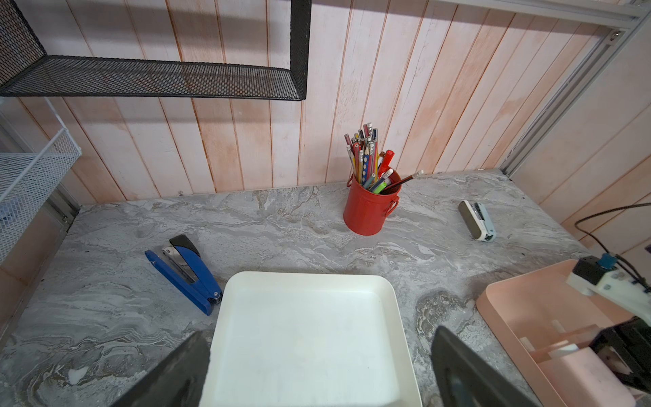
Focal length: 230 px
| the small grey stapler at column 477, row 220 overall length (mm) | 100 |
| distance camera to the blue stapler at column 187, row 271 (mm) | 371 |
